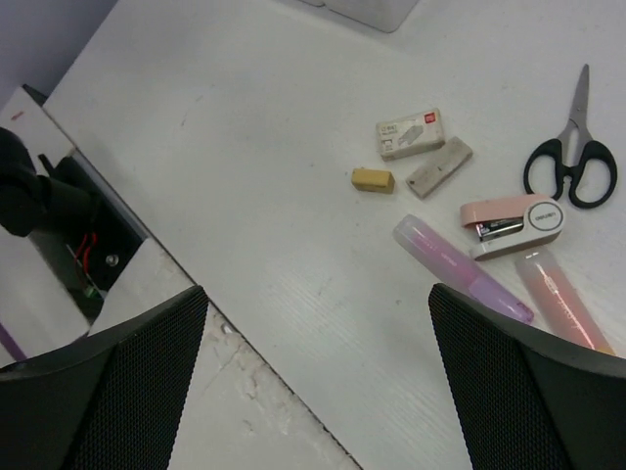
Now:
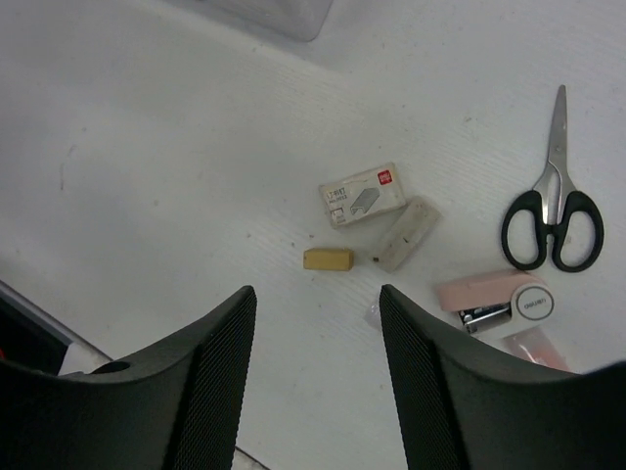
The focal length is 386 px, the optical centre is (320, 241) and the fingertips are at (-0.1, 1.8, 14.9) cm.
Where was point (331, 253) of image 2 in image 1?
[374, 171]
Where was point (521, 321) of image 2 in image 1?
[531, 231]
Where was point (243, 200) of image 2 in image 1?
[315, 137]
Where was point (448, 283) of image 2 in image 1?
[472, 203]
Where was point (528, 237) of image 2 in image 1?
[548, 177]
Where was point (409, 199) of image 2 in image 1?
[447, 139]
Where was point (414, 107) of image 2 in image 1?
[462, 77]
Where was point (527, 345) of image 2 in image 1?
[538, 265]
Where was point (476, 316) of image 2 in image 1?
[492, 229]
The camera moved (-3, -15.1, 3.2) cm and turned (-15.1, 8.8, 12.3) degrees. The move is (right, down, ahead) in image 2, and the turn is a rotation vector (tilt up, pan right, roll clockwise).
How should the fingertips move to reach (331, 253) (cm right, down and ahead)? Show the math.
In image 1: (374, 171)
Lens distortion: small
Without the rotation = (374, 171) rotated by (15.1, -8.8, -12.3) degrees = (288, 55)
Shift in y = 55 - 253 = -198 px
Pixels from centre = 55 - 241 = -186 px
Depth = (focal length * move down - pixels from centre * move ahead) / shift = (386 * (-15.1) - (-186) * 3.2) / (-198) = (-5828.6 - (-595.2)) / (-198) = -5233.4 / (-198) = 26.4 cm
Right of the camera = (x - centre x) * depth / focal length = (331 - 320) * 26.4 / 386 = 0.8 cm
Down from the camera = (y - centre y) * depth / focal length = (253 - 241) * 26.4 / 386 = 0.8 cm
Offset = (right, down, depth) - fingertips = (0.8, 0.8, 26.4) - (-0.1, 1.8, 14.9) = (0.9, -1.0, 11.5) cm
Would the fingertips close on that exact spot? no
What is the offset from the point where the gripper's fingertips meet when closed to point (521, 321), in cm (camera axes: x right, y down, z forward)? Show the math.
In image 1: (531, 231)
Lens distortion: small
Without the rotation = (531, 231) rotated by (15.1, -8.8, -12.3) degrees = (451, 92)
Shift in y = 92 - 321 = -229 px
Pixels from centre = 92 - 241 = -149 px
Depth = (focal length * move down - pixels from centre * move ahead) / shift = (386 * (-15.1) - (-149) * 3.2) / (-229) = (-5828.6 - (-476.8)) / (-229) = -5351.8 / (-229) = 23.4 cm
Right of the camera = (x - centre x) * depth / focal length = (521 - 320) * 23.4 / 386 = 12.2 cm
Down from the camera = (y - centre y) * depth / focal length = (321 - 241) * 23.4 / 386 = 4.8 cm
Offset = (right, down, depth) - fingertips = (12.2, 4.8, 23.4) - (-0.1, 1.8, 14.9) = (12.3, 3.0, 8.5) cm
Would the fingertips close on that exact spot? no
